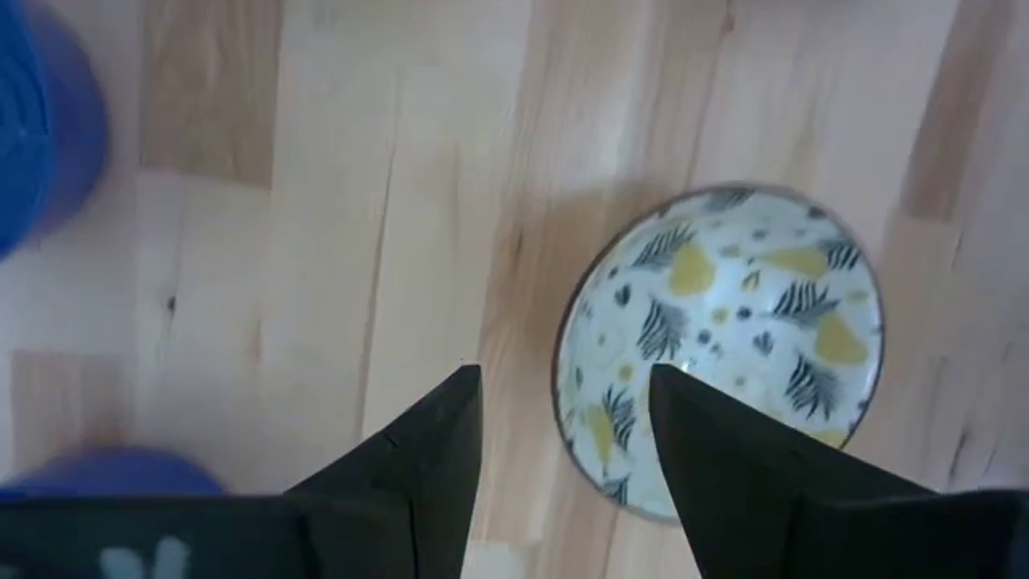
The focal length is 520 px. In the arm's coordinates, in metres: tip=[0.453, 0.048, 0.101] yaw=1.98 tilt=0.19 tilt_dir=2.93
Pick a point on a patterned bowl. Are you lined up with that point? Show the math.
Patterned bowl: pixel (727, 291)
Where the gripper would land: (512, 280)
Gap right in the image ~ 0.092 m
Gap up in the image ~ -0.005 m
Image right, in the arm's axes = (cos(yaw), sin(yaw)) = (cos(1.98), sin(1.98)) = (-0.398, 0.917)
Image up, in the arm's axes = (-sin(yaw), cos(yaw)) = (-0.917, -0.398)
Move = gap right * image right + gap up * image up = 0.092 * (-0.398, 0.917) + (-0.005) * (-0.917, -0.398) = (-0.032, 0.086) m
New position = tip + move = (0.453, 0.048) + (-0.032, 0.086) = (0.421, 0.134) m
Distance to move = sqrt((-0.032)**2 + 0.086**2) = 0.092 m
Lined up (within 0.02 m)? 0.092 >= 0.02, so no
